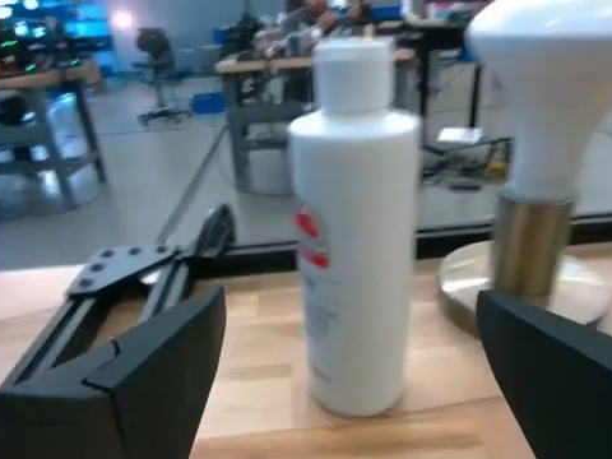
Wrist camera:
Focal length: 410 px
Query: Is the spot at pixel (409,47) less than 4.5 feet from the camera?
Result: nope
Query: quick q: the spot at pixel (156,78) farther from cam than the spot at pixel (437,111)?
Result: yep
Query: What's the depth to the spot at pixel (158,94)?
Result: around 16.7 feet
